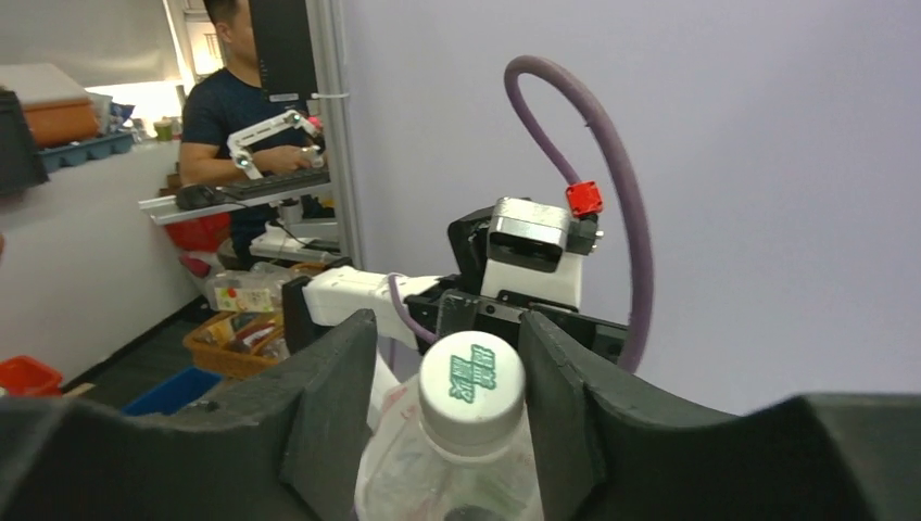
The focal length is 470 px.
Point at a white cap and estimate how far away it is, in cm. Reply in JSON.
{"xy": [471, 371], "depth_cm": 12.5}
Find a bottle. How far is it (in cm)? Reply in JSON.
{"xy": [445, 471], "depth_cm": 13.9}
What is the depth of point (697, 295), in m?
0.65
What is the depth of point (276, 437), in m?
0.06
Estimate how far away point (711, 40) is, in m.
0.52
